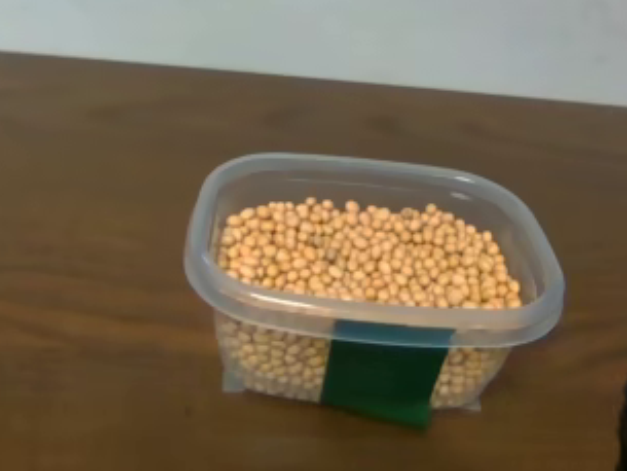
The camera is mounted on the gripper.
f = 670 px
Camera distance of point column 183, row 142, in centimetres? 48.6 cm
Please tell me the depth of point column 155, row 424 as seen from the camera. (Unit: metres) 0.289 m
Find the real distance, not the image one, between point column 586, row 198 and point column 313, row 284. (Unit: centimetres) 27.8 cm
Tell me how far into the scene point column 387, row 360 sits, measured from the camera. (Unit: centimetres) 27.5 cm
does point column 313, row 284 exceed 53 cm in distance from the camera no
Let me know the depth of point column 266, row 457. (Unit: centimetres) 28.2 cm
